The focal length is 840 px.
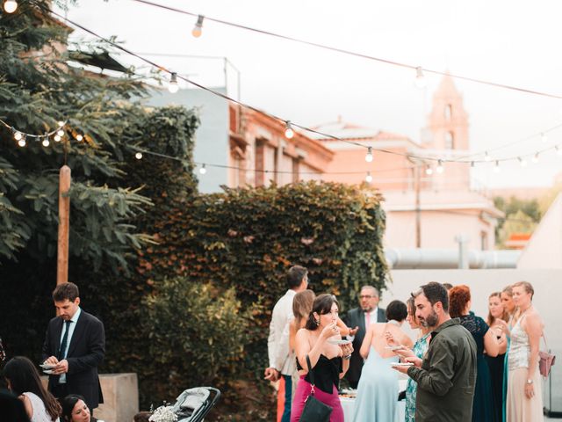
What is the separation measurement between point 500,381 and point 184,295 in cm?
455

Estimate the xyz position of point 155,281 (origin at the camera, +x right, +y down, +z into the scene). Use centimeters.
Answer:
(-185, 105, 1250)

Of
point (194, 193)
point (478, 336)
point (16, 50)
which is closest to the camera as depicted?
point (478, 336)

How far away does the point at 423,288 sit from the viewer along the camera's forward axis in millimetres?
5668

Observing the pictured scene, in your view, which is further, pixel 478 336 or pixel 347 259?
pixel 347 259

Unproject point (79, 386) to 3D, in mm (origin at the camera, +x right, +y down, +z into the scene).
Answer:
(-1859, 1616, 7789)

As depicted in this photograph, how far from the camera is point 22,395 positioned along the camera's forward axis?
19.0ft

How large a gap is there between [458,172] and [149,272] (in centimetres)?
4288

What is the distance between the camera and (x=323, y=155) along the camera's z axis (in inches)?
1200

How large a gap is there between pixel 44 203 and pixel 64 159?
91 cm

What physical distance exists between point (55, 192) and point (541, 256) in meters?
10.6

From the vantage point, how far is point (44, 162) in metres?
11.5

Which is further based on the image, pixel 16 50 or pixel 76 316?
pixel 16 50

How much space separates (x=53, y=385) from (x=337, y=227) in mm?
5217

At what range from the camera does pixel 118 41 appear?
1140 centimetres

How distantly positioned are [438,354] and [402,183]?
4162 cm

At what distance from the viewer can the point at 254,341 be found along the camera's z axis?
39.8ft

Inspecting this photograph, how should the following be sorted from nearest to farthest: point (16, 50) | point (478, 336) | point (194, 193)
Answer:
point (478, 336)
point (16, 50)
point (194, 193)

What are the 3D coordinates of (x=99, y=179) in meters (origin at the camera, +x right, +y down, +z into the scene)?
(-2.74, -0.47, 12.76)

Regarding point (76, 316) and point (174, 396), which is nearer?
point (76, 316)

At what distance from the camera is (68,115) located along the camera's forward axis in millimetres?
11125

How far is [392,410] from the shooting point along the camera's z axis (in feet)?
25.8

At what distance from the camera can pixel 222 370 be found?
12.0 meters
